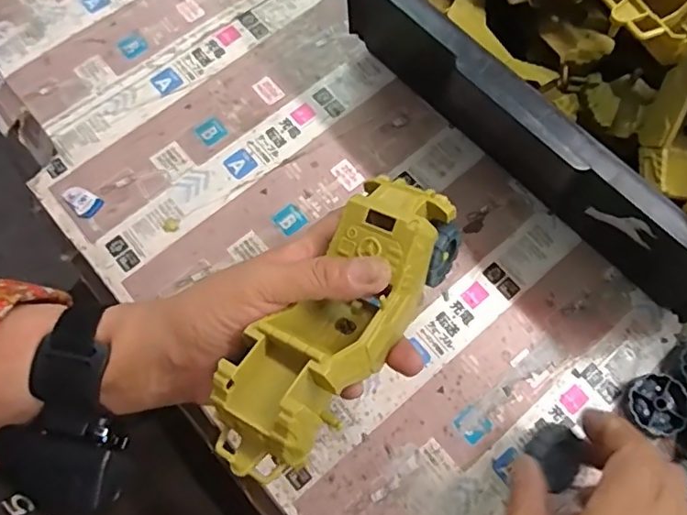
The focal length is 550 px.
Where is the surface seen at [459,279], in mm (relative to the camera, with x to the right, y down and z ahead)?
(83, 15, 386)

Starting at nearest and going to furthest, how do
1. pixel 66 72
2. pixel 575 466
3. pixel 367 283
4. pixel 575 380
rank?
pixel 367 283
pixel 575 466
pixel 575 380
pixel 66 72

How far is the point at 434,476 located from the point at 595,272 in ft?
0.602

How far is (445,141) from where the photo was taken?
0.420 metres

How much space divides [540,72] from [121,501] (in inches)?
15.24

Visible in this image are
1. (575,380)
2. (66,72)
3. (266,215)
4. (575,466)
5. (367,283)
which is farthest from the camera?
(66,72)

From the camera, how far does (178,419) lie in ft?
1.477

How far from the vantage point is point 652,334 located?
0.368 metres

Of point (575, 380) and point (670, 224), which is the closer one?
point (670, 224)

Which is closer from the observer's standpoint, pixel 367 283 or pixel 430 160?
pixel 367 283

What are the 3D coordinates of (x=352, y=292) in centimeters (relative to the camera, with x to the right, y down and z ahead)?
(0.5, 1.8, 27.8)

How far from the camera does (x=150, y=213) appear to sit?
41.0 centimetres

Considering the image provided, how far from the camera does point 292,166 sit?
1.373 feet

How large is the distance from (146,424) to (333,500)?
16.6cm

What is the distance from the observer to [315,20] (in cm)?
46.0

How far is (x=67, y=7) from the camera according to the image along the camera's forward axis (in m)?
0.480

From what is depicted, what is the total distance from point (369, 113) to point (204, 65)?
139mm

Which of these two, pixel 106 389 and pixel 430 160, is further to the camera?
pixel 430 160

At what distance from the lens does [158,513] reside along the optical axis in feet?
1.159

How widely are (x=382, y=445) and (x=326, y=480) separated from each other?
0.136ft

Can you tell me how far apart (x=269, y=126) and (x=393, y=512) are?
290 millimetres

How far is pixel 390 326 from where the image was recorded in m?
0.282

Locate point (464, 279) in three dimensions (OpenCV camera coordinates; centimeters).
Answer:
(8.6, 1.6, 38.5)
